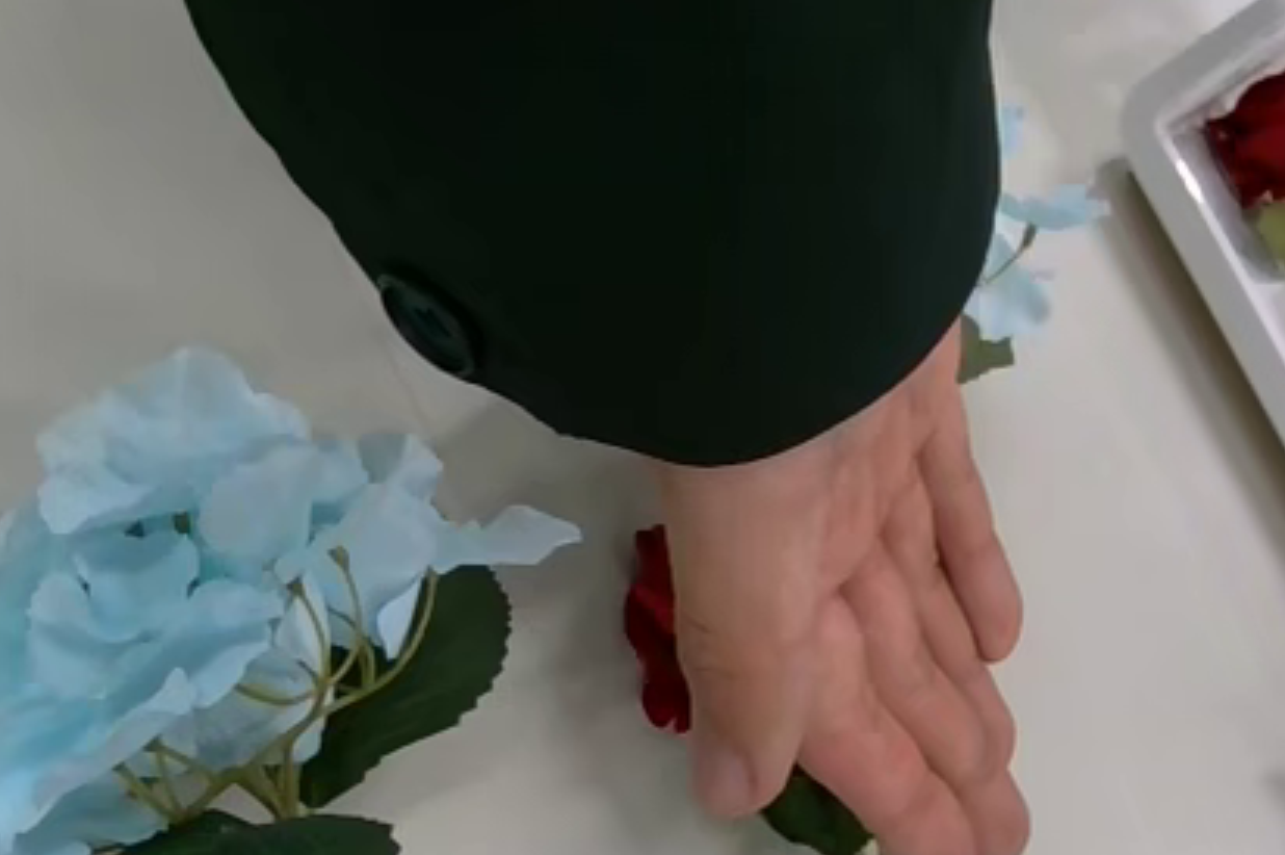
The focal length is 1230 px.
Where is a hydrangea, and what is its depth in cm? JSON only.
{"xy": [191, 560], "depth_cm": 25.1}
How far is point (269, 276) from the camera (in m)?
0.369
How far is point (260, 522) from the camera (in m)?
0.252
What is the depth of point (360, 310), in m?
0.383
